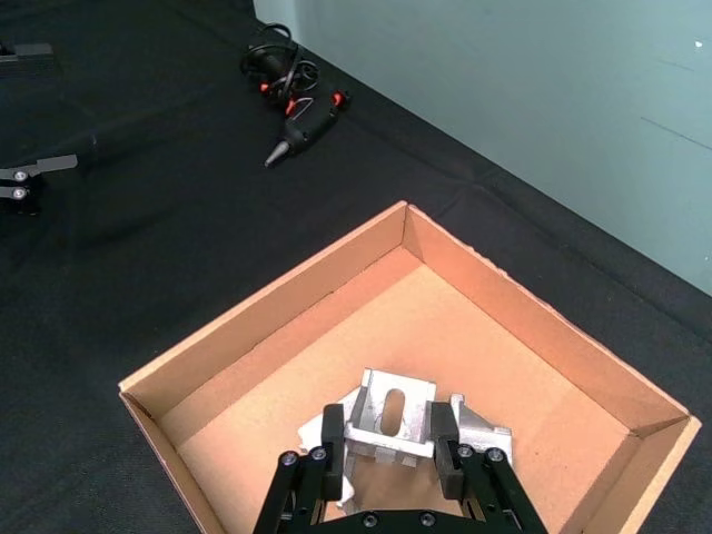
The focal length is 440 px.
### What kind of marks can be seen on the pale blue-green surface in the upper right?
Thin dark scratch-like lines

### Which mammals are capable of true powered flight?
Bats are the only mammals capable of true powered flight.

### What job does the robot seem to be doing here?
Picking or placing metal parts

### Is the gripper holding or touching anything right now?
Yes, a silver metal bracket appears to be between its fingers.

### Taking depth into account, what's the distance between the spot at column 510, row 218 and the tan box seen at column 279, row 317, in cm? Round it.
About 20 centimetres.

